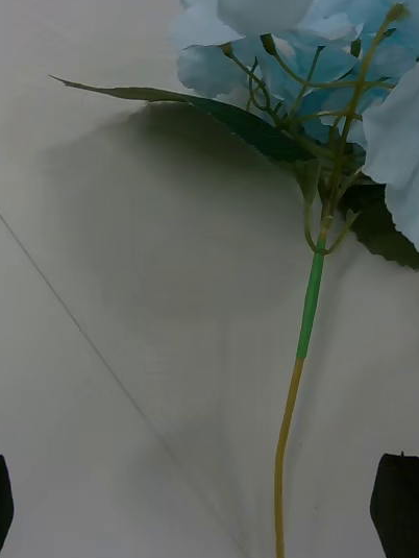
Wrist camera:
**Question:** Depth to the point at <277, 1>, please. (Unit: mm) Tell me briefly.
**Answer:** Estimated at 116 mm.

**Question:** Depth to the point at <146, 416>, please. (Unit: mm) Tell me briefly.
**Answer:** Estimated at 176 mm.

**Question:** Depth to the point at <303, 442>, please. (Unit: mm) Tell me briefly.
**Answer:** Estimated at 184 mm.

**Question:** Depth to the point at <24, 63>, please. (Unit: mm) Tell me briefly.
**Answer:** Estimated at 186 mm.

**Question:** Depth to the point at <139, 354>, please. (Unit: mm) Tell me briefly.
**Answer:** Estimated at 178 mm.

**Question:** Depth to the point at <38, 503>, please. (Unit: mm) Tell me briefly.
**Answer:** Estimated at 165 mm.

